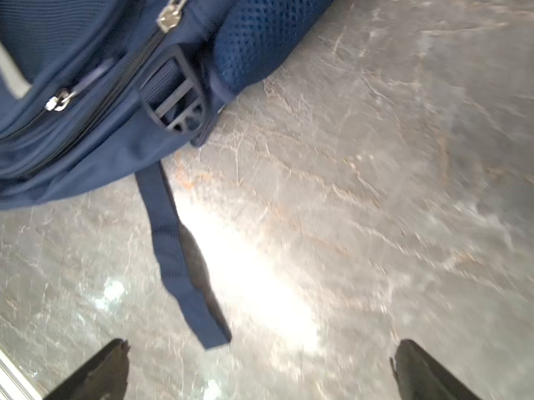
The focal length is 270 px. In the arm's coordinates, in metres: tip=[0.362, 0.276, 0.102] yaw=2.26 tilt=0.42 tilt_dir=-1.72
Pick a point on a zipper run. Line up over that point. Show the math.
Zipper run: at (171, 13)
Spot straight below the gripper: (294, 267)
Error right in the image ≈ -0.056 m
Error up in the image ≈ 0.129 m
Image right, in the arm's axes = (cos(yaw), sin(yaw)) = (cos(2.26), sin(2.26)) = (-0.636, 0.772)
Image up, in the arm's axes = (-sin(yaw), cos(yaw)) = (-0.772, -0.636)
Move = error right × image right + error up × image up = -0.056 × (-0.636, 0.772) + 0.129 × (-0.772, -0.636) = (-0.064, -0.125) m
Target = tip + move = (0.362, 0.276) + (-0.064, -0.125) = (0.298, 0.151) m
Length of the move = √((-0.064)² + (-0.125)²) = 0.140 m
Lined up to begin with (within 0.02 m)? 0.140 ≥ 0.02, so no
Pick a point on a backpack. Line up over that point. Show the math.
Backpack: at (42, 79)
Spot straight below the gripper: (294, 267)
Error right in the image ≈ -0.143 m
Error up in the image ≈ 0.108 m
Image right, in the arm's axes = (cos(yaw), sin(yaw)) = (cos(2.26), sin(2.26)) = (-0.636, 0.772)
Image up, in the arm's axes = (-sin(yaw), cos(yaw)) = (-0.772, -0.636)
Move = error right × image right + error up × image up = -0.143 × (-0.636, 0.772) + 0.108 × (-0.772, -0.636) = (0.008, -0.179) m
Target = tip + move = (0.362, 0.276) + (0.008, -0.179) = (0.370, 0.097) m
Length of the move = √(0.008² + (-0.179)²) = 0.179 m
Lined up to begin with (within 0.02 m)? 0.179 ≥ 0.02, so no
